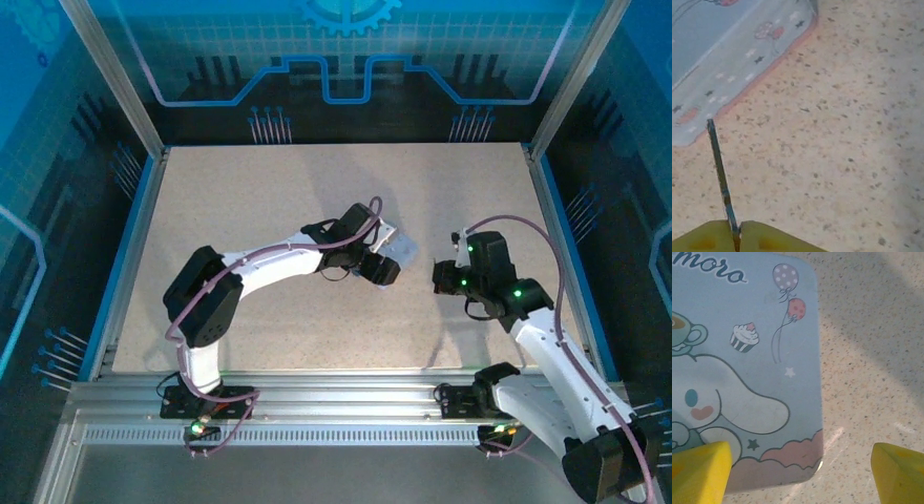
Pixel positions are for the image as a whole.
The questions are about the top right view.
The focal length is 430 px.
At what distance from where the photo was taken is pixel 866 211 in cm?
24.0

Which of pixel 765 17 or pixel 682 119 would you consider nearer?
pixel 765 17

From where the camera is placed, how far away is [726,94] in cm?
23.8

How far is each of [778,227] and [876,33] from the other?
0.124 metres

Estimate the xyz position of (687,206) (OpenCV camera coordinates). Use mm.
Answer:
(-69, 50, 265)

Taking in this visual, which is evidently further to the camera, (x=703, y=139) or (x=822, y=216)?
(x=703, y=139)

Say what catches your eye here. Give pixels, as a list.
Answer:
- key (721, 175)

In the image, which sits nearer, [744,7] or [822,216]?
[744,7]

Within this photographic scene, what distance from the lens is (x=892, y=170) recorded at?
23.9 centimetres

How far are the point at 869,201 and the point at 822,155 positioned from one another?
3.4 cm

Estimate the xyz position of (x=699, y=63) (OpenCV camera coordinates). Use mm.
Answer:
(-45, -29, 191)

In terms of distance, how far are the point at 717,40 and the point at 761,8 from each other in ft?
0.082

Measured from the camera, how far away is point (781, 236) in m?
0.086

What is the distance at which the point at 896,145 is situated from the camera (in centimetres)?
24.0

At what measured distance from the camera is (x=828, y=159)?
0.248 meters

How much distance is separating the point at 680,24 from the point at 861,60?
0.351ft

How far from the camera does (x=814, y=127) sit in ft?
0.825

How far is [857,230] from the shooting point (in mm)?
240
